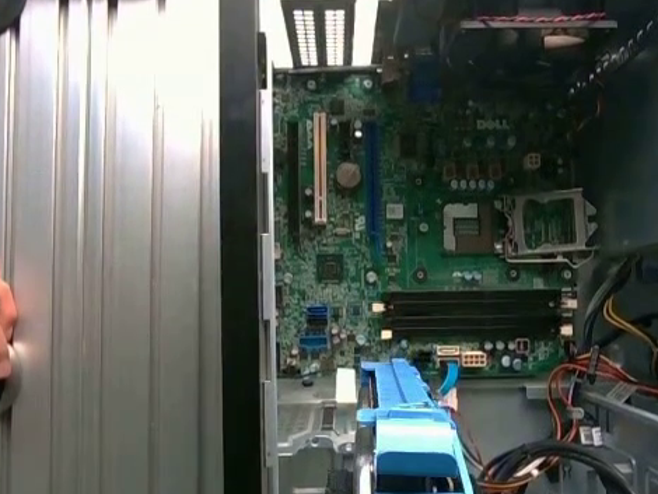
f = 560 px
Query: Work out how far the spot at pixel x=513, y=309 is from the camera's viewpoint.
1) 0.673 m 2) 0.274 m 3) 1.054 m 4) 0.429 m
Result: 4) 0.429 m
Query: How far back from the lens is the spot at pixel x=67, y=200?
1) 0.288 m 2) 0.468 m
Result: 2) 0.468 m
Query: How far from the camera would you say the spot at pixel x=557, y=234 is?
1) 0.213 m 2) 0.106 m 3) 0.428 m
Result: 3) 0.428 m
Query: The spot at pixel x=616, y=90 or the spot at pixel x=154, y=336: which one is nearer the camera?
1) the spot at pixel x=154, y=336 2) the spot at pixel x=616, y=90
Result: 2) the spot at pixel x=616, y=90
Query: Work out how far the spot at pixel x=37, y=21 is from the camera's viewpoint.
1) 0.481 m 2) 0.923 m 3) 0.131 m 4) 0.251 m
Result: 1) 0.481 m
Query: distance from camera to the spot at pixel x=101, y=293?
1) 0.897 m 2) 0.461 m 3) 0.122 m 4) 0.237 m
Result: 2) 0.461 m
